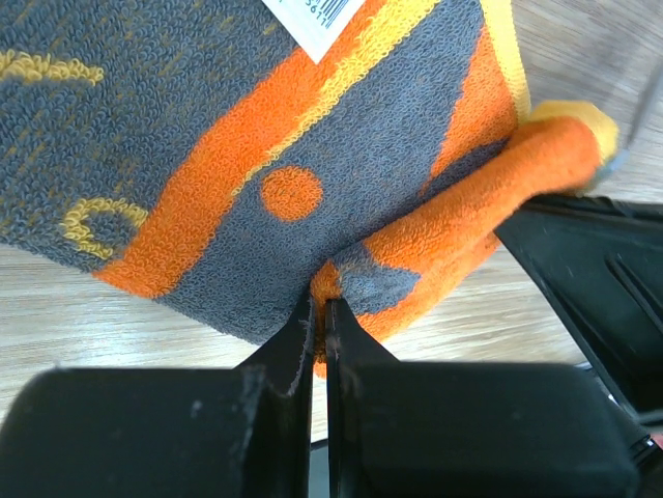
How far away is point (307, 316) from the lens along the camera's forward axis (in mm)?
115

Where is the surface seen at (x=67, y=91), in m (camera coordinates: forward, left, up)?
(0.083, 0.055, 0.033)

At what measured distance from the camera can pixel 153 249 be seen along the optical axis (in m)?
0.109

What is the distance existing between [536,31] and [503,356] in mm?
214

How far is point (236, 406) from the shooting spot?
0.109 feet

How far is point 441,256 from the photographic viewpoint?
139 mm

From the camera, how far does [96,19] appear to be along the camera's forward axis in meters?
0.079

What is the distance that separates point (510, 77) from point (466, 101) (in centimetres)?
1.8

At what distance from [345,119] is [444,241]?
0.052 meters

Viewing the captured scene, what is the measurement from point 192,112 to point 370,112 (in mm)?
49

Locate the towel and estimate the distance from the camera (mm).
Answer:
[239,125], 102 mm

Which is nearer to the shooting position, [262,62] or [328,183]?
[262,62]

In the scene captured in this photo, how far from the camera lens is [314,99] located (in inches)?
4.22

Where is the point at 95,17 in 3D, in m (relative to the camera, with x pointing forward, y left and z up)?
(0.079, 0.046, 0.046)

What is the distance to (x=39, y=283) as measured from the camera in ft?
0.364

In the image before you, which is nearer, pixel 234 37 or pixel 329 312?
pixel 234 37

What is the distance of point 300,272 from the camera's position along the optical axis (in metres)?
0.137

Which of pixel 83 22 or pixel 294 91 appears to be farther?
pixel 294 91
